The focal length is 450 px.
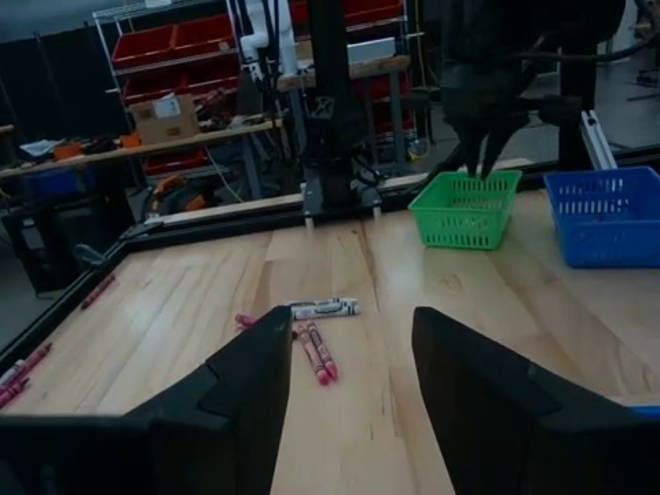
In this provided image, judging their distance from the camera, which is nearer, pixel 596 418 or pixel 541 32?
pixel 596 418

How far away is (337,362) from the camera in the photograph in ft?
1.266

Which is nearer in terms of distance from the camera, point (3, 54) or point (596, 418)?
point (596, 418)

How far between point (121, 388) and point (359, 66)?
7.371 ft

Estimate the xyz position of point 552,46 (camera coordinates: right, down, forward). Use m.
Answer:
(0.216, -0.196, 0.437)

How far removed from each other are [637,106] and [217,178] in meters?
3.613

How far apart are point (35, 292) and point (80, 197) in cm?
69.7

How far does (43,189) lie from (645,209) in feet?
11.108

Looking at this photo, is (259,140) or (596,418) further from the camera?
(259,140)

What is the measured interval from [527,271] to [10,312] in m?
3.032

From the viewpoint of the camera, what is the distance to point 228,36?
3.622 meters

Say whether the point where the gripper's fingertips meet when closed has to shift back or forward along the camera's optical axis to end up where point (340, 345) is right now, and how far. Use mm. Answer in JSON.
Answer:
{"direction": "forward", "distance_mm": 299}

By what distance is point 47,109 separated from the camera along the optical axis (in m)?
3.767

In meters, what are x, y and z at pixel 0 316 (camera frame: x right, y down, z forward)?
(-1.951, 0.411, 2.567)

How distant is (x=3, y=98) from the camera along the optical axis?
3.765 metres

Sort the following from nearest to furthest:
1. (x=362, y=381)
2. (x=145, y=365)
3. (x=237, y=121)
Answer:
(x=362, y=381) → (x=145, y=365) → (x=237, y=121)

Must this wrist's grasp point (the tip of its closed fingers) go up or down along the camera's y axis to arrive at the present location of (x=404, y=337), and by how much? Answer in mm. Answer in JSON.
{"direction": "down", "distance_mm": 61}

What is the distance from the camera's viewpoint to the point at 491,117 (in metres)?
0.478

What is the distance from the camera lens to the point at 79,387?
41.2cm

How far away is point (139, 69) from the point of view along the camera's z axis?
11.758 feet

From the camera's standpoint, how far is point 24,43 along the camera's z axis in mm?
3683

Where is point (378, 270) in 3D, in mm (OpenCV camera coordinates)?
(58, 27, 533)

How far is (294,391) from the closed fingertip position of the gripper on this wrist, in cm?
27.1

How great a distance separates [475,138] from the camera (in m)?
0.501

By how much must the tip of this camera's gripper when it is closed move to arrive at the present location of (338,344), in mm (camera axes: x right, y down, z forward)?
(0, 69, 299)

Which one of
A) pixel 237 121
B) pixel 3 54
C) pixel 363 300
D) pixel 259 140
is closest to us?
pixel 363 300

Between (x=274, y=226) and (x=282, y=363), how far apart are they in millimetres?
641
